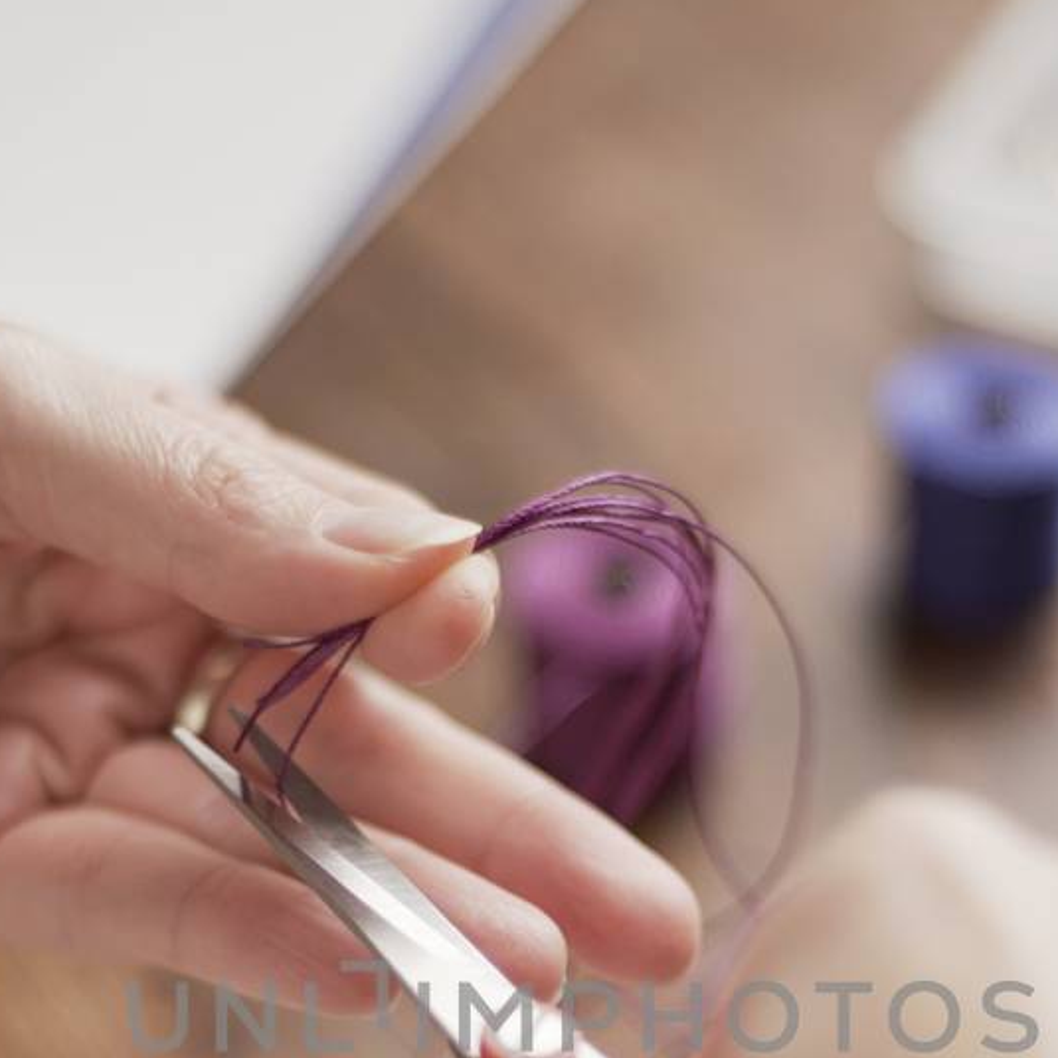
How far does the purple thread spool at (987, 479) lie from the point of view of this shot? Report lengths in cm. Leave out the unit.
57.3
